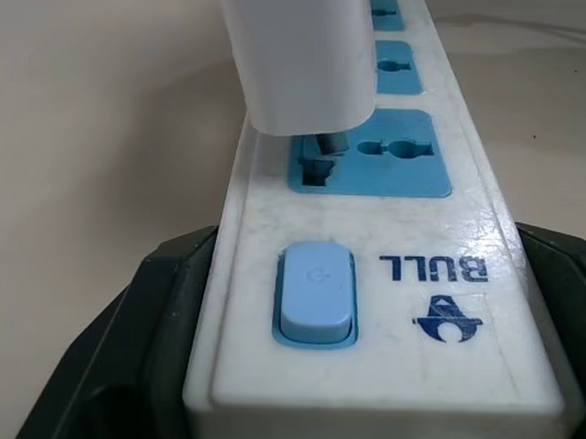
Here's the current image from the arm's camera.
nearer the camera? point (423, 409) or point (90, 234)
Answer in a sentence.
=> The closer one is point (423, 409).
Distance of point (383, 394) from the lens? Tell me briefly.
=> Maybe 67 mm.
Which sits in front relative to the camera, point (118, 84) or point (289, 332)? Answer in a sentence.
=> That's point (289, 332).
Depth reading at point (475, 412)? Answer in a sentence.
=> It's 66 mm away.
